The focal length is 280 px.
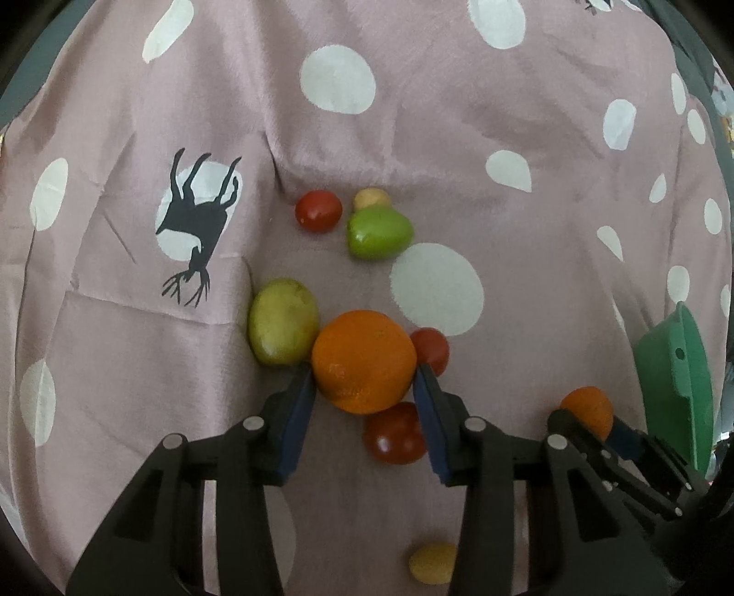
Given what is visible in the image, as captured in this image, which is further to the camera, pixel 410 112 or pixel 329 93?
pixel 410 112

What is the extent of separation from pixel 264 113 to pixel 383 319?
149 millimetres

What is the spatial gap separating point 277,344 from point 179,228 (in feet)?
0.36

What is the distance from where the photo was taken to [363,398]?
104 mm

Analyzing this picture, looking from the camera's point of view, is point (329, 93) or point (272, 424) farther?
point (329, 93)

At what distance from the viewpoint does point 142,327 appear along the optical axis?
123mm

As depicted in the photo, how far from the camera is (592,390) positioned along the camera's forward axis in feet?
0.41

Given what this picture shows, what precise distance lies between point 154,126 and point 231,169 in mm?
82

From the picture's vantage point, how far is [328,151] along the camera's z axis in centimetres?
17.0

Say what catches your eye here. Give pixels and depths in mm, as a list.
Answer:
- small yellow fruit (371, 198): 173 mm
- green fruit (378, 233): 157 mm
- red tomato (318, 211): 163 mm
- mauve cloth (412, 138): 199 mm
- yellow-green fruit (284, 321): 116 mm

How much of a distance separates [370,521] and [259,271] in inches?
5.47

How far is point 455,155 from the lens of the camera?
0.22m

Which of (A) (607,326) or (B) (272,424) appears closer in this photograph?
(B) (272,424)

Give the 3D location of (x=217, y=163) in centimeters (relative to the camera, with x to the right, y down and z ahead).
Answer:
(-10.1, -9.2, 15.4)

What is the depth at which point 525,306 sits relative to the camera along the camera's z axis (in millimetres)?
187

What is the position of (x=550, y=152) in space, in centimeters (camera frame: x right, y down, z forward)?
(20.3, -16.4, 23.1)

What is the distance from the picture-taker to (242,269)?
122 mm

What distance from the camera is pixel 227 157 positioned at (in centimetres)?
15.6
